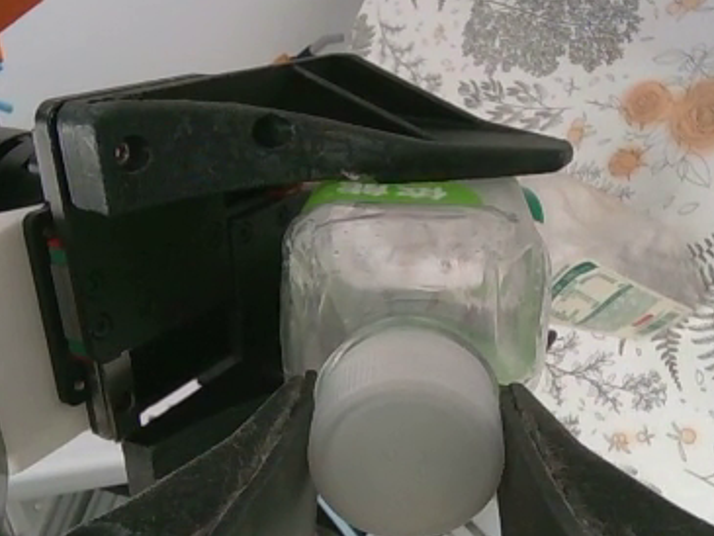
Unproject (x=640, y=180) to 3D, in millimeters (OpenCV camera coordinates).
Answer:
(176, -54, 466)

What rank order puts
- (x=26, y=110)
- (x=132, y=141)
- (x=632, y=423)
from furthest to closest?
(x=26, y=110)
(x=632, y=423)
(x=132, y=141)

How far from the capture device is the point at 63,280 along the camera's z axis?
0.586ft

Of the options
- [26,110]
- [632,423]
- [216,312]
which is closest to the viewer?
[216,312]

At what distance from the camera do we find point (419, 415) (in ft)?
0.40

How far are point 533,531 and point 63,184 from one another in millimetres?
124

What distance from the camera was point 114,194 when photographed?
163mm

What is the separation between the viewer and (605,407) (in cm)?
45.3

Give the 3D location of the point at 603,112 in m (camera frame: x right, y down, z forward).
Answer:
(0.162, -0.102, 0.496)

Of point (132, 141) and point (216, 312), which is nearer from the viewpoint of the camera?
point (132, 141)

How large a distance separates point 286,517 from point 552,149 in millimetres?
133

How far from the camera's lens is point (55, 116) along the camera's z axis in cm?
16.4

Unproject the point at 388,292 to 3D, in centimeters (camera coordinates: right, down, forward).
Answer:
(0.7, 0.5, 15.9)

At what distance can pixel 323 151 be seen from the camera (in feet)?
0.61

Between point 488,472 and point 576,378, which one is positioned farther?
point 576,378

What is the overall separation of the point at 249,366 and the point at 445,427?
110 millimetres

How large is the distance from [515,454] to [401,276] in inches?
2.23

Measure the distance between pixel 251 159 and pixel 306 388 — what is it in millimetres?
65

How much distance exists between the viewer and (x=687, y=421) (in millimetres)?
414

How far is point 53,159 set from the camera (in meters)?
0.17

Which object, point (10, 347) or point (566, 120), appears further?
point (566, 120)

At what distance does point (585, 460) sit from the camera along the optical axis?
97 mm
